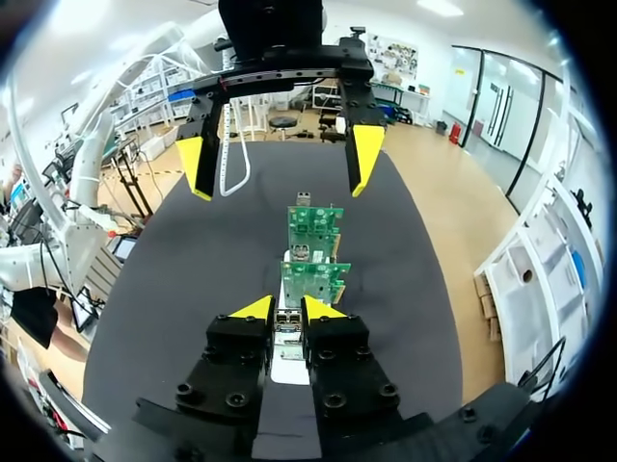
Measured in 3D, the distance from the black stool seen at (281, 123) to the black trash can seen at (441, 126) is 3535 mm.
